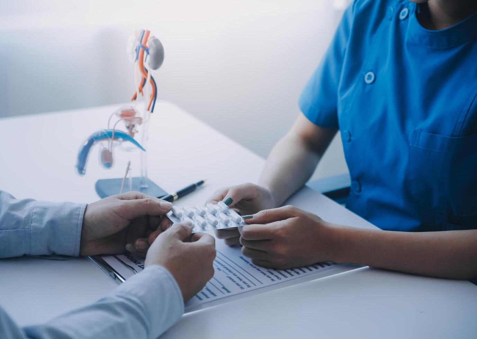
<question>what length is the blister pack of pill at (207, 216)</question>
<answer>95 millimetres.</answer>
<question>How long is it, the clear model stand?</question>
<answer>239 millimetres.</answer>
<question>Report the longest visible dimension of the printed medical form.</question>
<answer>310 millimetres.</answer>
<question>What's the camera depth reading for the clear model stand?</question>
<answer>1023 millimetres.</answer>
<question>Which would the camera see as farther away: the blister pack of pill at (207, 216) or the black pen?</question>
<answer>The black pen.</answer>
